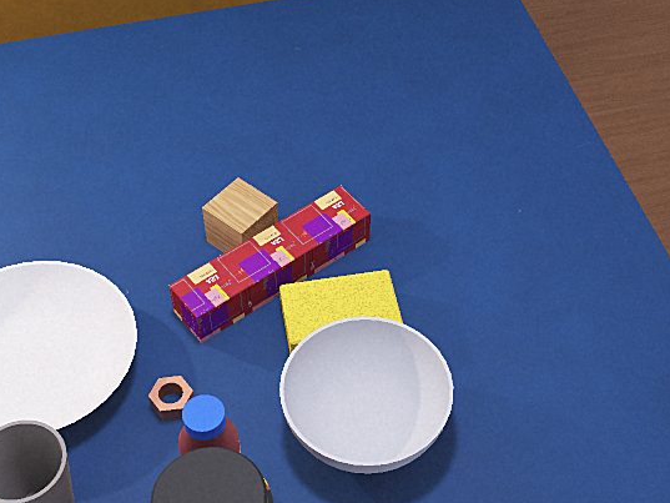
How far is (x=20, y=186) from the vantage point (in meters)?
1.064

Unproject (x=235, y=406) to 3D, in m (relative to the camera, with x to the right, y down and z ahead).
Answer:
(-0.085, 0.131, 0.908)

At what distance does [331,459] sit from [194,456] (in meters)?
0.130

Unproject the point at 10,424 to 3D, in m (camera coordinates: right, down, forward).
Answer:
(-0.240, 0.128, 0.797)

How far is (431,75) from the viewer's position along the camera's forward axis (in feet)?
3.833

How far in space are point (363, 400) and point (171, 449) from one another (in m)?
0.165

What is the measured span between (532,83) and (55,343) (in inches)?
22.54

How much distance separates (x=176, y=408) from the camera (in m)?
0.887

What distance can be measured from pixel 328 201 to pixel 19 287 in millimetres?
288

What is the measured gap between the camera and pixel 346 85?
115.7 centimetres

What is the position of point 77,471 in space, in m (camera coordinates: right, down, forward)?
(-0.208, 0.178, 0.870)

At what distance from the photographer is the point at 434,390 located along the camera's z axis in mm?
883

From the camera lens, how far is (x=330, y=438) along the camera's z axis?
34.76 inches

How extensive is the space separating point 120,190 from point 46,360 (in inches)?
8.05

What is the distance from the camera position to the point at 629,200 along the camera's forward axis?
1056mm

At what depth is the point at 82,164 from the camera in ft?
3.553

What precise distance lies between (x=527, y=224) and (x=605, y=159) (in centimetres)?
12.6

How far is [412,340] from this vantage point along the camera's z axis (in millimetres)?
892
